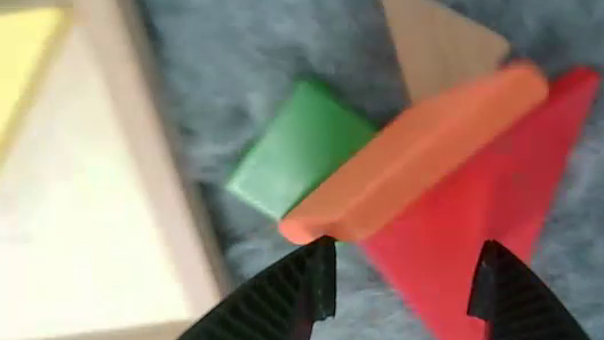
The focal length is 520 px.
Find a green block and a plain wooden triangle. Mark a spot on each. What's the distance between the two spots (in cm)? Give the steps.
Green block: pixel (292, 151), depth: about 13.0 cm
Plain wooden triangle: pixel (440, 40), depth: about 12.0 cm
Gap across the image: about 4.4 cm
Depth gap = 13.0 - 12.0 = 1.0 cm
Straight-line distance = sqrt(gap across the image^2 + depth gap^2) = sqrt(4.4^2 + 1.0^2) = 4.5 cm
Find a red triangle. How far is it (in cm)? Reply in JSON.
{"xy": [481, 208], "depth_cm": 13.3}
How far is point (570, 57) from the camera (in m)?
0.122
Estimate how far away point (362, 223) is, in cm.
11.5
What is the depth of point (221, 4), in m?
0.123
